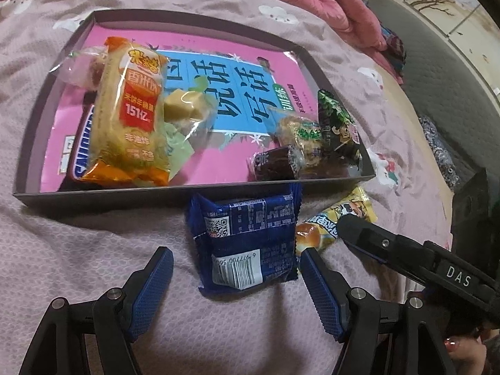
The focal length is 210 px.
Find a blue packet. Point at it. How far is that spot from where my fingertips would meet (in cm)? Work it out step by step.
Where the fingertips would meet: pixel (238, 249), depth: about 13.1 cm
Blue packet: pixel (243, 241), depth: about 11.5 cm
Forward = object depth - fingertip depth = 11.5 - 13.1 = -1.6 cm
Right of the fingertips: about 0.3 cm
Down from the fingertips: about -0.9 cm
Total distance = sqrt(forward^2 + right^2 + down^2) = sqrt((-1.6)^2 + 0.3^2 + (-0.9)^2) = 1.9 cm
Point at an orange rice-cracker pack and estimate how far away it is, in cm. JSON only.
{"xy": [128, 137], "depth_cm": 9.4}
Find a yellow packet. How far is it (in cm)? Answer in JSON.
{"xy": [316, 232], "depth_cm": 15.4}
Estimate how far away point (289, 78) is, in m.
0.251
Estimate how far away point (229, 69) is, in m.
0.208
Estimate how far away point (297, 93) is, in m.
0.244
